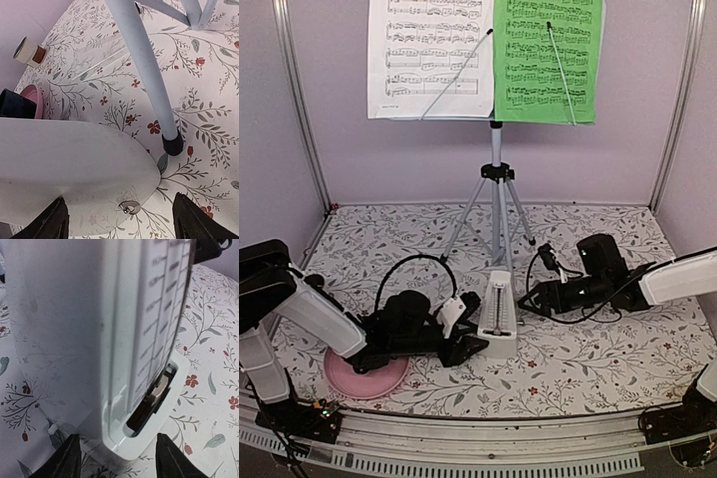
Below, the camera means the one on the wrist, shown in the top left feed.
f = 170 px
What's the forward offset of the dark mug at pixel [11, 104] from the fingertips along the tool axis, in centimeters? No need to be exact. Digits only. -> 22
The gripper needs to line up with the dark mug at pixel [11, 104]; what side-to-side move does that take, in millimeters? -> 217 to the left
